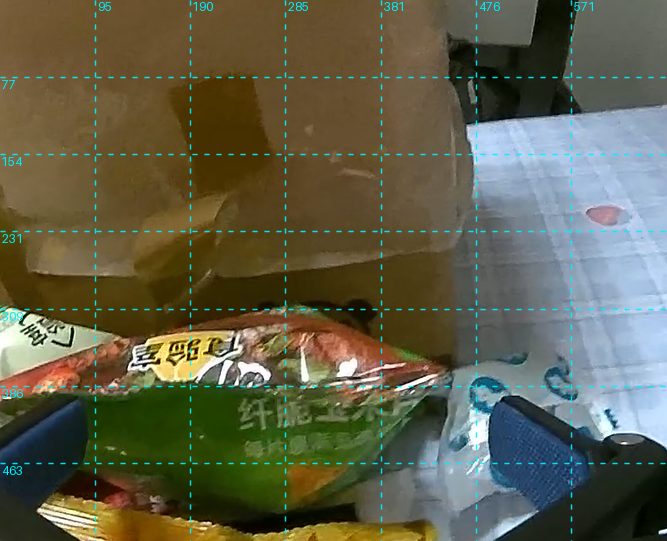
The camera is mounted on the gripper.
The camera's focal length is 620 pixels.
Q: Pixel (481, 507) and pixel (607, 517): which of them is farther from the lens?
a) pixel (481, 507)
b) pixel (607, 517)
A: a)
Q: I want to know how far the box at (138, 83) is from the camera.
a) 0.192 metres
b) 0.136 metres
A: a)
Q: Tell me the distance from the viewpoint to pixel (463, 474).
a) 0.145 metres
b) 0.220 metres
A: b)
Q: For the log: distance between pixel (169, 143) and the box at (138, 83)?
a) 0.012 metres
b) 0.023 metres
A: b)
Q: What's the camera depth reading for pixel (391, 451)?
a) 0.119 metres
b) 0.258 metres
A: b)
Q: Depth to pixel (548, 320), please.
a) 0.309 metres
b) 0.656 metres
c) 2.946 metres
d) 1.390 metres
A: a)
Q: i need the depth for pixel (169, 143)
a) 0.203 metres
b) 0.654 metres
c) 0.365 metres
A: a)
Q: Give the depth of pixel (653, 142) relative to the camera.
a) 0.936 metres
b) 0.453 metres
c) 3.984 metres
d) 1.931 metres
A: b)
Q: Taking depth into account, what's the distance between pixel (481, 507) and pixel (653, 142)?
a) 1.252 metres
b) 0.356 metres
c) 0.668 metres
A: b)
